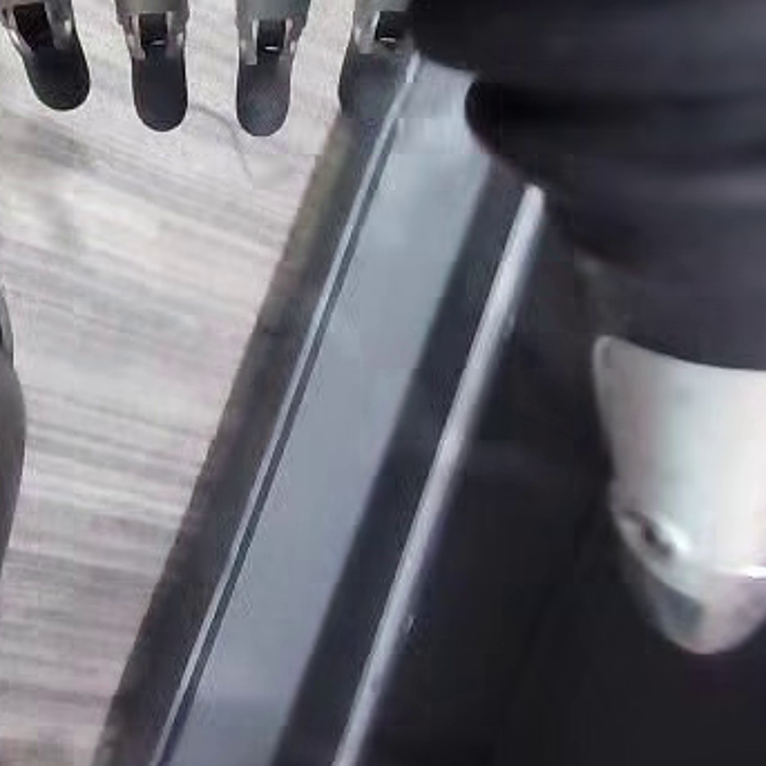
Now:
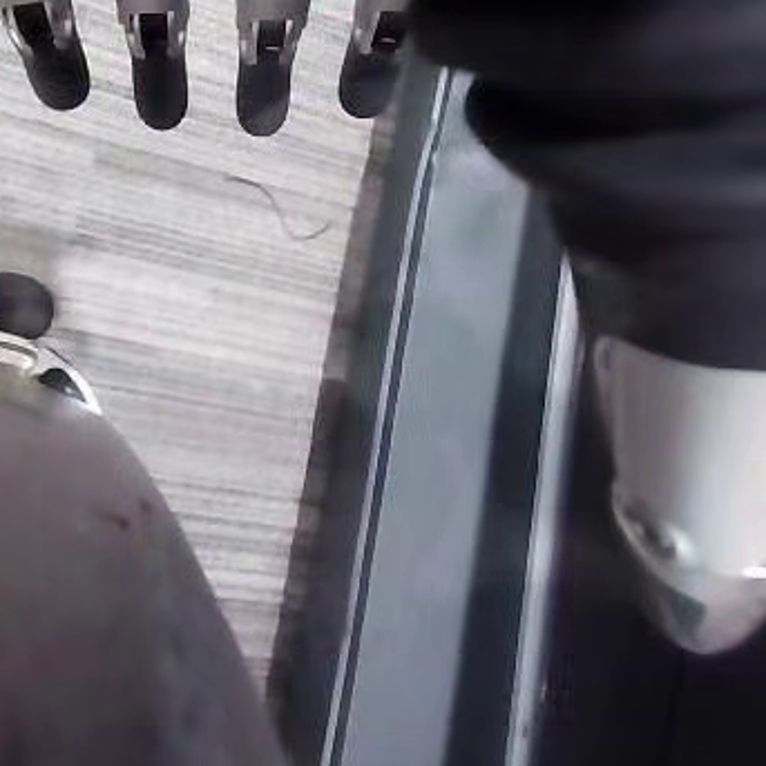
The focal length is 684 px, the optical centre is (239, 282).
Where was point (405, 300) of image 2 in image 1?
[343, 265]
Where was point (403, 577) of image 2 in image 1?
[291, 527]
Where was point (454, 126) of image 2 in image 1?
[428, 94]
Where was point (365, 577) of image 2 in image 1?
[254, 522]
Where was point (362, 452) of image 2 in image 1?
[275, 405]
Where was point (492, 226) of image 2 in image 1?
[445, 205]
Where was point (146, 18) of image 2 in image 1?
on the gripper
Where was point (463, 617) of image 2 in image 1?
[341, 570]
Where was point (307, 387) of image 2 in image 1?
[238, 330]
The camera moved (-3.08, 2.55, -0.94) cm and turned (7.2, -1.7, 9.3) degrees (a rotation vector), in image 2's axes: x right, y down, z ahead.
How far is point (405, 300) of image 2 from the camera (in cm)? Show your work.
In image 1: (343, 265)
Lens distortion: small
Without the rotation = (343, 265) rotated by (-7.2, 1.7, -9.3) degrees = (367, 333)
Shift in x = 367 - 405 = -38 px
Pixels from centre = 367 - 239 = 128 px
Depth = (focal length * move right - pixels from centre * move ahead) / shift = (684 * (-3.08) - 128 * (-0.94)) / (-38) = (-2106.72 - (-120.32)) / (-38) = -1986.4 / (-38) = 52.3 cm
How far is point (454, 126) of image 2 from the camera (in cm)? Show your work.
In image 1: (428, 94)
Lens distortion: small
Without the rotation = (428, 94) rotated by (-7.2, 1.7, -9.3) degrees = (419, 154)
Shift in x = 419 - 454 = -35 px
Pixels from centre = 419 - 239 = 180 px
Depth = (focal length * move right - pixels from centre * move ahead) / shift = (684 * (-3.08) - 180 * (-0.94)) / (-35) = (-2106.72 - (-169.2)) / (-35) = -1937.52 / (-35) = 55.4 cm
